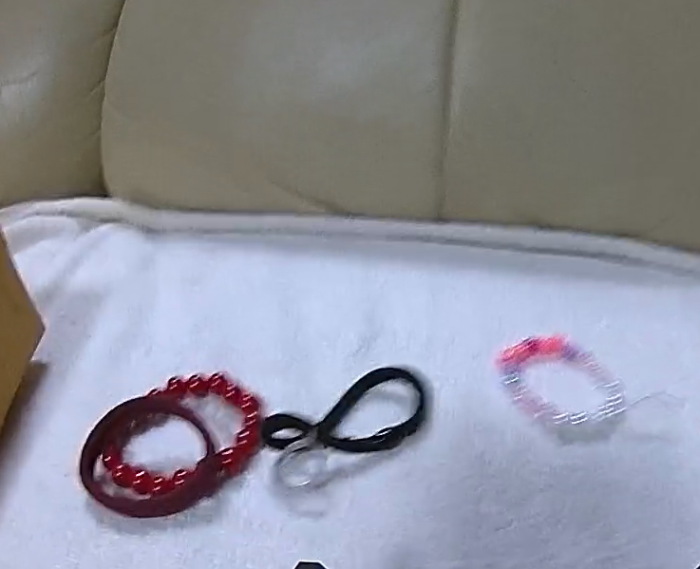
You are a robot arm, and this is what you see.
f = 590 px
<question>The spot at column 352, row 297 closer than the spot at column 584, row 545? Return a boolean.</question>
<answer>false</answer>
<question>What's the depth to the spot at column 230, row 379 in inches? Roughly is fine. Just the number.</question>
<answer>9</answer>
<question>Guess how far the spot at column 619, row 288 is from the lens. (in inches) Roughly is fine. Just the number.</question>
<answer>12</answer>
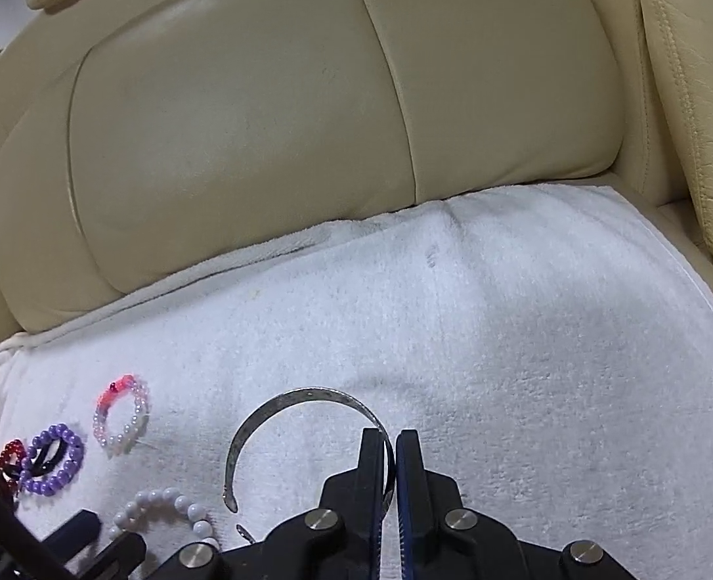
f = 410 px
<question>The spot at column 303, row 440 closer than the spot at column 427, row 293? Return a boolean.</question>
<answer>true</answer>
<question>What's the depth to the spot at column 487, row 423 in inches? Roughly is fine. Just the number.</question>
<answer>6</answer>
<question>Guess how far the spot at column 69, row 393 is from the lens. (in inches) Roughly is fine. Just the number.</question>
<answer>10</answer>
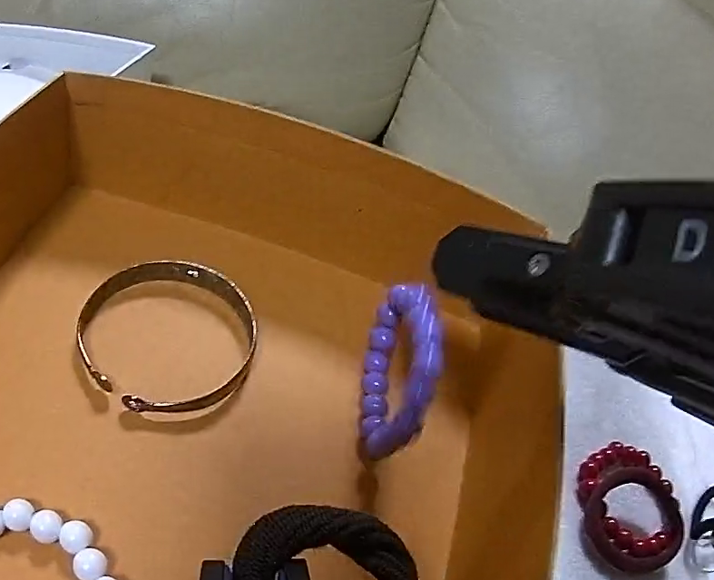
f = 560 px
<question>The spot at column 510, row 138 closer than the spot at column 646, row 463? Return a boolean.</question>
<answer>false</answer>
<question>What's the depth to the spot at column 343, row 75 in inches? Roughly is fine. Just the number.</question>
<answer>14</answer>
<question>Guess how far the spot at column 450, row 458 is from the lens. (in inches) Roughly is fine. Just the number.</question>
<answer>8</answer>
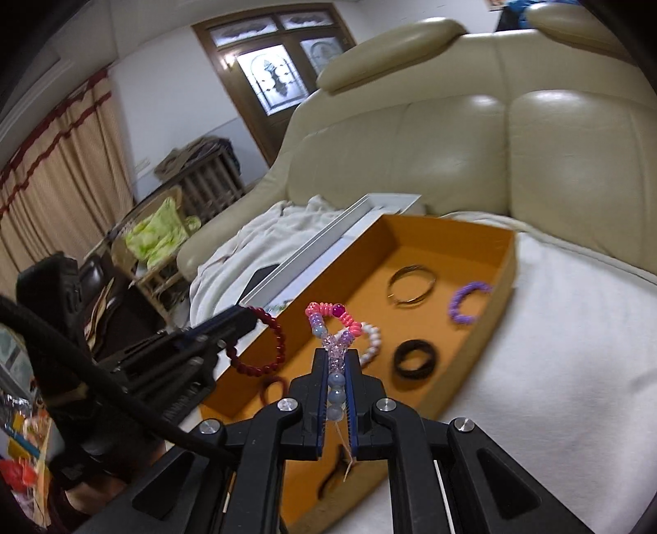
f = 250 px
<question>The spot at column 414, row 498 closer than the spot at column 464, row 299? Return a boolean.</question>
<answer>true</answer>
<question>What's the depth to the spot at column 165, row 226 in inches? Roughly is fine. Just the number.</question>
<answer>56</answer>
<question>Guess how far the spot at column 543, row 235 is from the lens. (in inches) Roughly is fine. Just the number.</question>
<answer>11</answer>
